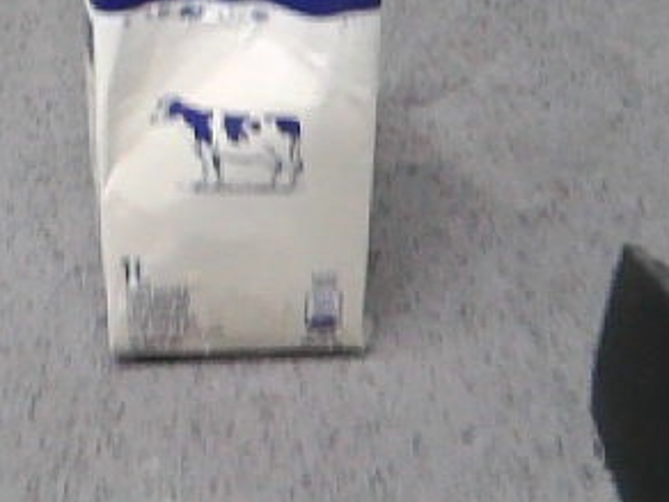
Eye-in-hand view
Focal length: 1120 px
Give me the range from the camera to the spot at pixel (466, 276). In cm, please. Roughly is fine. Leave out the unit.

36

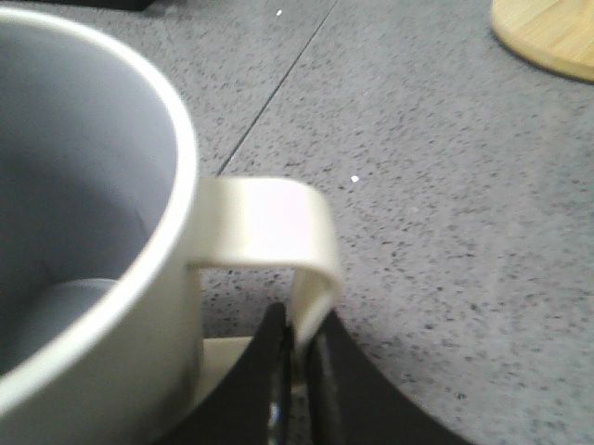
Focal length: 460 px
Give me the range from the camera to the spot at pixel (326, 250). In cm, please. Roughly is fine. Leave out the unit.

8

